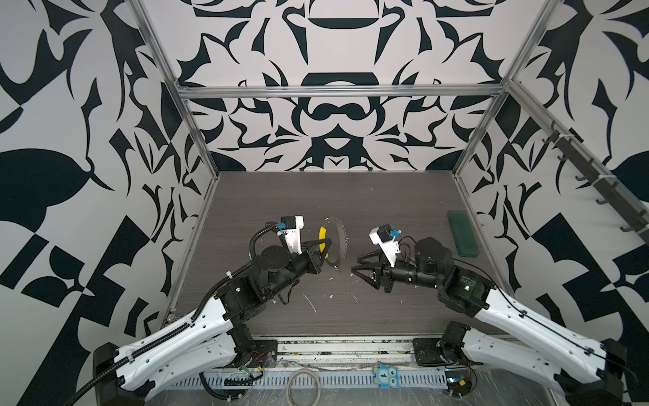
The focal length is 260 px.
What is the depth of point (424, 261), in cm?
51.6
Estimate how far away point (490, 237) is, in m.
1.04
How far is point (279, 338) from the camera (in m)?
0.78
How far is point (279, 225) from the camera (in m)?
0.59
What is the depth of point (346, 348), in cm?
76.9
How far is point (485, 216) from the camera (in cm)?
108.0
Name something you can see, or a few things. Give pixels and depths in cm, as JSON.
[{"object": "white tape roll", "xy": [303, 370], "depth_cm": 72.4}, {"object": "green rectangular plastic case", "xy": [461, 225], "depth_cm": 103.4}]
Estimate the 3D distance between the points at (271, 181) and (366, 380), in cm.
85.9
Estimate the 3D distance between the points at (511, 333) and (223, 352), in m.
0.61
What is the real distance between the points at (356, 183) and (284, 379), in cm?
82.4
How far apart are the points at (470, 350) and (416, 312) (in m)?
0.22
